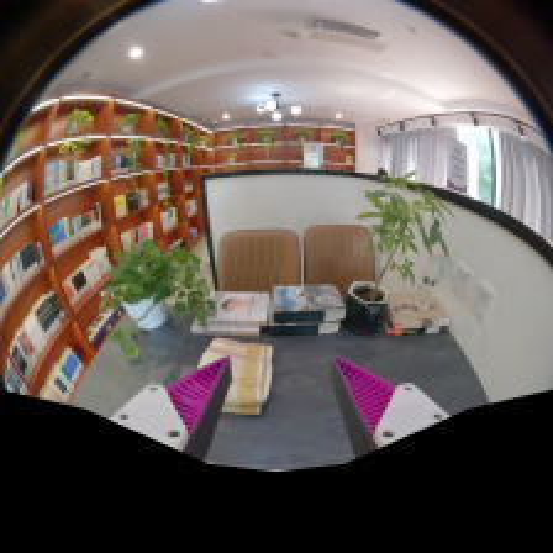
- more distant of the point at (297, 141) / the point at (393, 109): The point at (297, 141).
- measured distance the point at (336, 122) to the point at (97, 312): 17.5 ft.
- the point at (171, 262) depth estimate: 1.9 ft.
- the point at (97, 312) observed depth: 4.9 ft.
- distant one of the point at (336, 122), the point at (354, 117): The point at (336, 122).
